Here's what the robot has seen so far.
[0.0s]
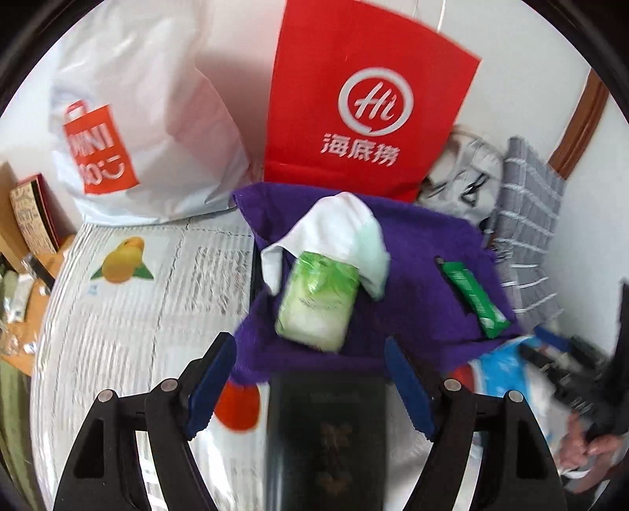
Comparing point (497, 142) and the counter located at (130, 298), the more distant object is point (497, 142).
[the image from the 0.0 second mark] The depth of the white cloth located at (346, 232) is 9.6 inches.
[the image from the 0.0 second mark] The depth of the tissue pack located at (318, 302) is 7.7 inches.
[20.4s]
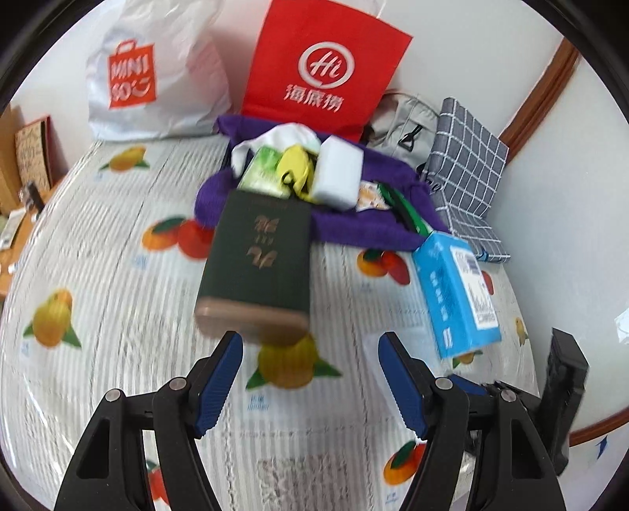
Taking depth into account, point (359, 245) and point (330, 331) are 4.5 inches apart.
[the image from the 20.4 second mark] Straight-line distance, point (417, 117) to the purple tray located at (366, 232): 12.1 inches.
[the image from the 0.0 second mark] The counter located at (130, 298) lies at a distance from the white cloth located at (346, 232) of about 9.3 inches.
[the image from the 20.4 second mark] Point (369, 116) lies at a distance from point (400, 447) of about 19.4 inches.
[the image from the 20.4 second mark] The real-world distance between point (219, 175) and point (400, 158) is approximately 14.2 inches.
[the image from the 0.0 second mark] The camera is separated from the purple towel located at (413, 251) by 12.0 inches.
